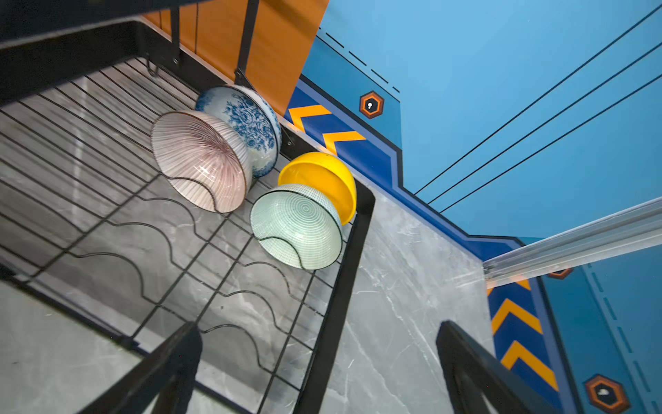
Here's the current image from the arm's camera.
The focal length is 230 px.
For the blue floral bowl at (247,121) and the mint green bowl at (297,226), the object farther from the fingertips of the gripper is the blue floral bowl.
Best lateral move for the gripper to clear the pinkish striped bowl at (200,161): right.
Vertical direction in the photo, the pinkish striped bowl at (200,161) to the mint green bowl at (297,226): down.
